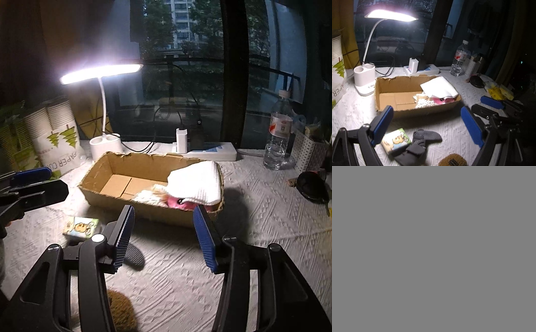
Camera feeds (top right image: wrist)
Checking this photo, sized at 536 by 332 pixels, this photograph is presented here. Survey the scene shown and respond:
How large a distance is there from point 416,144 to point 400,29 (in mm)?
529

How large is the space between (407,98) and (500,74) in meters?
0.94

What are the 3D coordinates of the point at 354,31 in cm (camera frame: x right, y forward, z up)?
(-32.0, 23.3, 21.0)

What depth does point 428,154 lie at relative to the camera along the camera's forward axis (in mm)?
188

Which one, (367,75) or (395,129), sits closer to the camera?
(395,129)

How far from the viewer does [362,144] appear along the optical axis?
1.69 inches

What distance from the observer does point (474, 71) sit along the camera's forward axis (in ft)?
2.02

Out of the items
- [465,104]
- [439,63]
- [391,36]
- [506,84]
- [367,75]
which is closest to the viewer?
[367,75]

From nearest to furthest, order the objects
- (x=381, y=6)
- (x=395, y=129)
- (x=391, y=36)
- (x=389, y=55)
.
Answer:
(x=381, y=6)
(x=395, y=129)
(x=391, y=36)
(x=389, y=55)

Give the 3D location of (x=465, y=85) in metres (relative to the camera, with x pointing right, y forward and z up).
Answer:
(0.181, 0.518, -0.015)

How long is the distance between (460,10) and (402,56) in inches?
21.70

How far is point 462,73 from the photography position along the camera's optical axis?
64.0cm

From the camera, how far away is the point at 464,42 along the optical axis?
1.535 feet

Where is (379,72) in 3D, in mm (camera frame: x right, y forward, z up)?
(-248, 374, 46)

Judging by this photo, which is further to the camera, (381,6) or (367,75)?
(367,75)

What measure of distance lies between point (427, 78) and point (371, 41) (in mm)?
366

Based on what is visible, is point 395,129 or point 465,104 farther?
point 465,104

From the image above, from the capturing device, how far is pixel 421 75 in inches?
13.35

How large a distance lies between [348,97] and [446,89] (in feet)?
1.16

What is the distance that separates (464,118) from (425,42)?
0.57m

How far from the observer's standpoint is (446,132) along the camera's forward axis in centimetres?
26.0

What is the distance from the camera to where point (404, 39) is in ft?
1.61

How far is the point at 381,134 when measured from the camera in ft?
0.24
